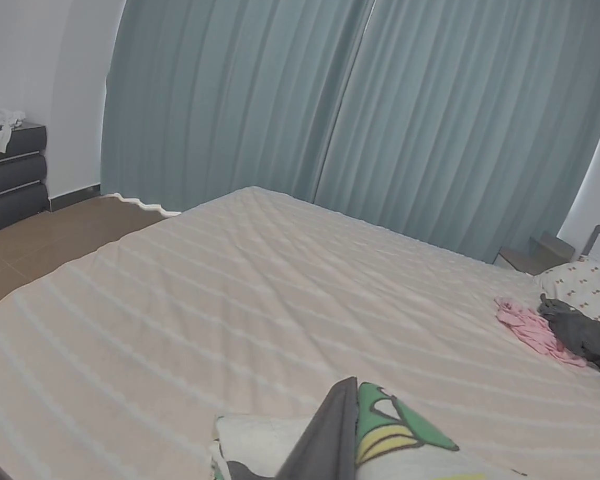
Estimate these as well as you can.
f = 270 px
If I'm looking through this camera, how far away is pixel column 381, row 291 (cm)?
76.8cm
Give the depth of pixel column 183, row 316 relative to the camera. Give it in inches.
20.8in
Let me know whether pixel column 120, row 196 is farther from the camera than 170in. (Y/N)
N
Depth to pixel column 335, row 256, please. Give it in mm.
910mm
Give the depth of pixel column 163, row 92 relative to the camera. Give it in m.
1.600m
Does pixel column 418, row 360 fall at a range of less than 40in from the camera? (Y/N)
Y
